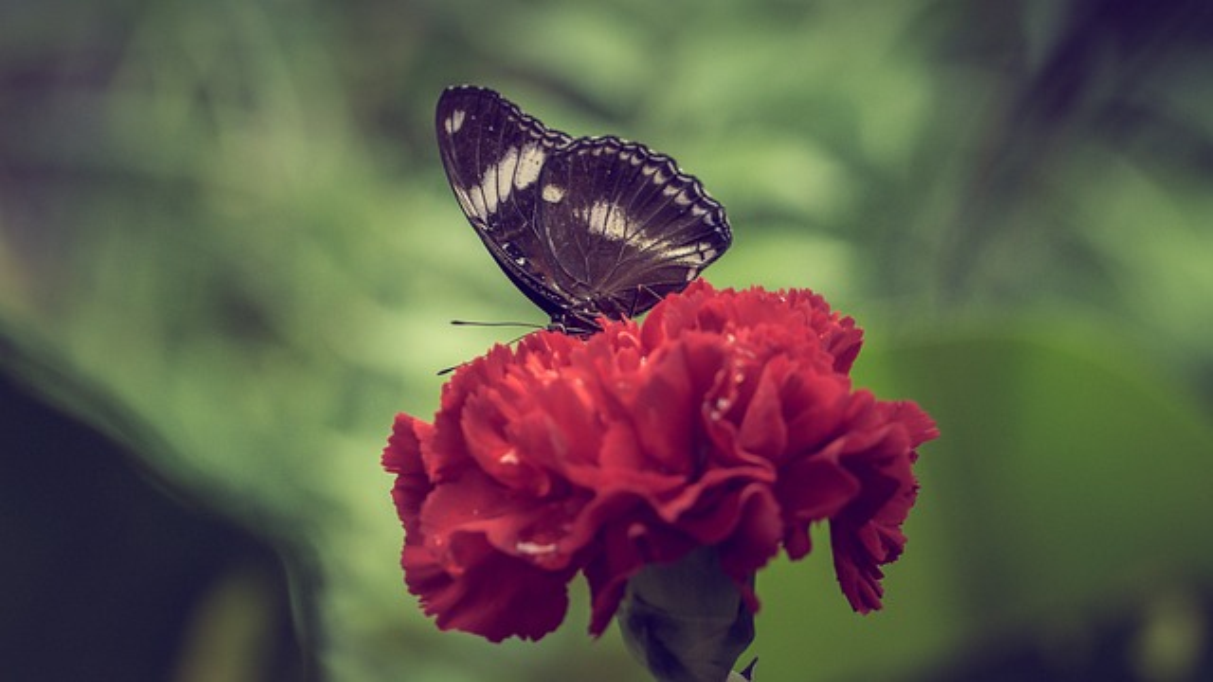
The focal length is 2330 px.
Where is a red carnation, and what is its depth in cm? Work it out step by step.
Location: (652, 461)
Endpoints: (398, 510), (918, 408)
Size in the image = sqrt((918 - 398)^2 + (510 - 408)^2) = 530 px
Actual size ≈ 7.4 cm
Distance = focal length * actual size / size in the image = 2330 * 7.4 / 530 = 32.5 cm
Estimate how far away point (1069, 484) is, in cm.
44.6
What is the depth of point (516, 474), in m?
0.327
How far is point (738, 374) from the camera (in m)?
0.326
